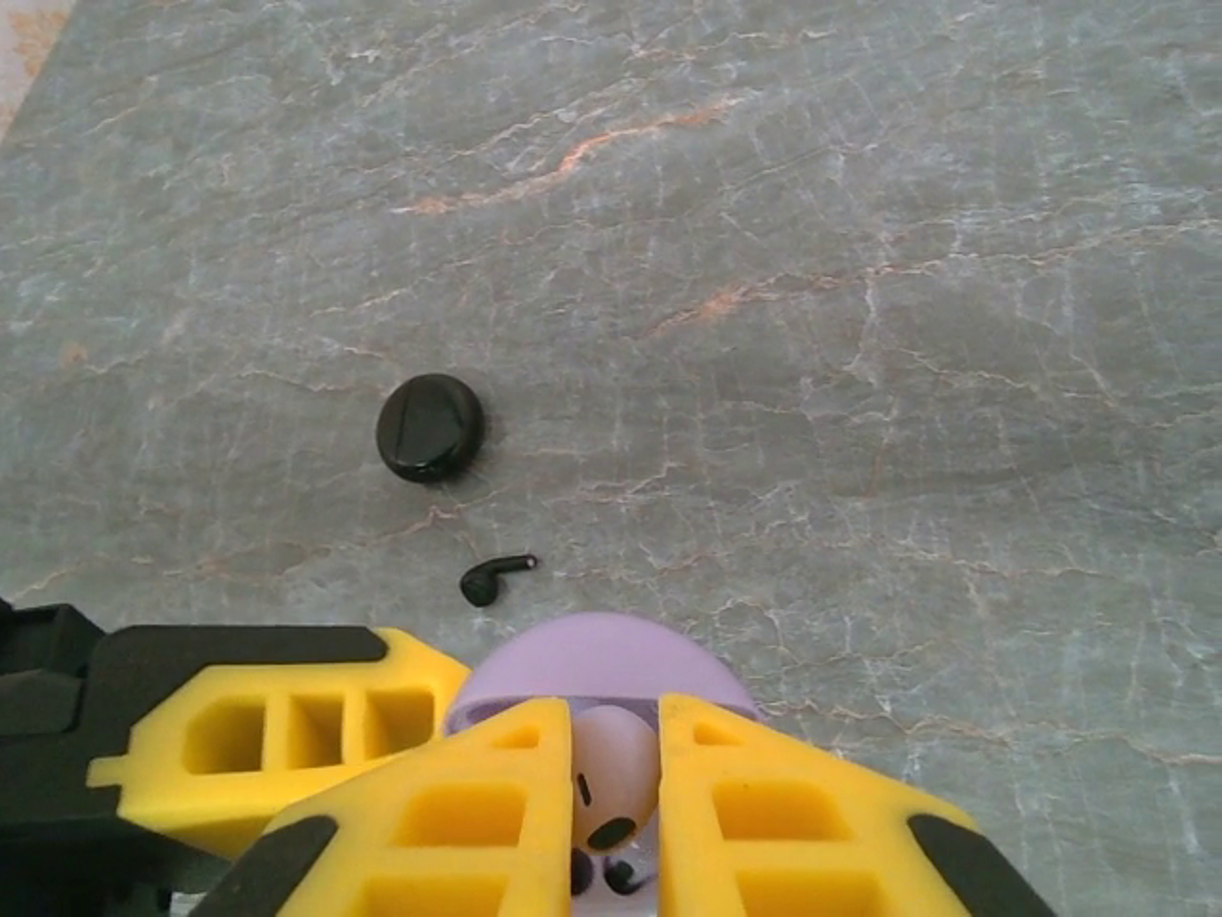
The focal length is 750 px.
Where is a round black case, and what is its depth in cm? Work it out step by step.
Pixel: (430, 426)
Opposite edges: (391, 469), (471, 390)
Span in pixels = sqrt((471 - 391)^2 + (469 - 390)^2) = 112 px
Physical span: about 4.8 cm
Depth = focal length * physical span / span in pixels = 750 * 4.8 / 112 = 32.1 cm
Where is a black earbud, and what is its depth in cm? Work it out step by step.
Pixel: (493, 568)
Opposite edges: (466, 598), (519, 555)
Span in pixels = sqrt((519 - 466)^2 + (598 - 555)^2) = 68 px
Physical span: about 2.8 cm
Depth = focal length * physical span / span in pixels = 750 * 2.8 / 68 = 30.9 cm
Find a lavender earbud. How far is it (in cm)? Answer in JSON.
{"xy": [608, 788], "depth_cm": 9.0}
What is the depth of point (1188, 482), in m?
0.24
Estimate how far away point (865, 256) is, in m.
0.30
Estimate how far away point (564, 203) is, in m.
0.36
